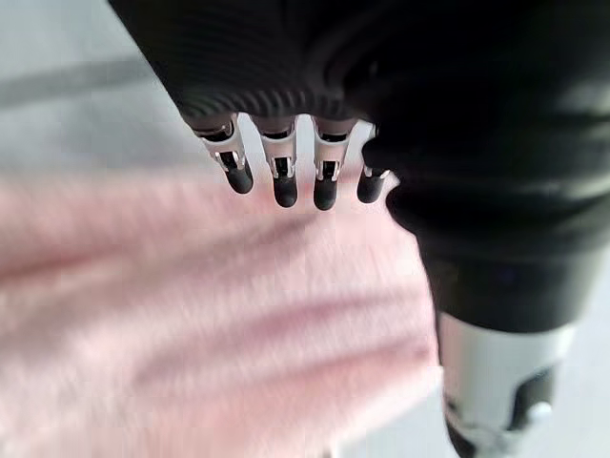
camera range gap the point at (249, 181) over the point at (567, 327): 5.3 inches
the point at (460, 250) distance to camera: 2.4 inches
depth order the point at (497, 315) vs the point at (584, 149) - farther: the point at (497, 315)
